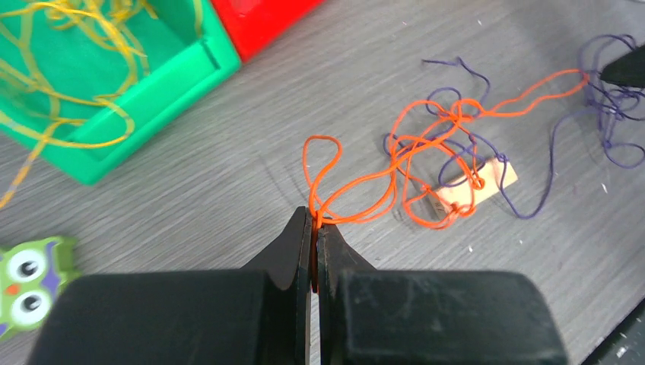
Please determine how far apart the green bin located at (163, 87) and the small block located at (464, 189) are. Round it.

Looks like 22cm.

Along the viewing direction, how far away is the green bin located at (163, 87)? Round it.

19cm.

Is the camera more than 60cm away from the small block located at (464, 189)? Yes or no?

No

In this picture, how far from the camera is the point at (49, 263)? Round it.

The depth is 18cm.

